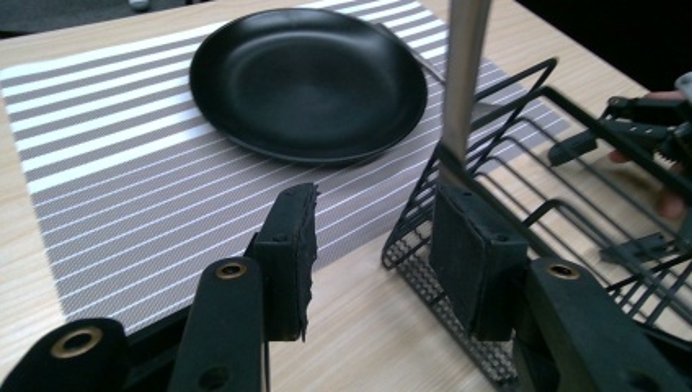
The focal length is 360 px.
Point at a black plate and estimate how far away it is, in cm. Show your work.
Position in the image: (309, 85)
Edge pixels: (191, 85), (425, 85)
Size in pixels = 425 - 191 = 234 px
Real size ~ 20.4 cm
Distance from the camera = focal length * real size / size in pixels = 360 * 20.4 / 234 = 31.4 cm
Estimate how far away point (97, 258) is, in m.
0.23
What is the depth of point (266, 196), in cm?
27.2
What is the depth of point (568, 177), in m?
0.32
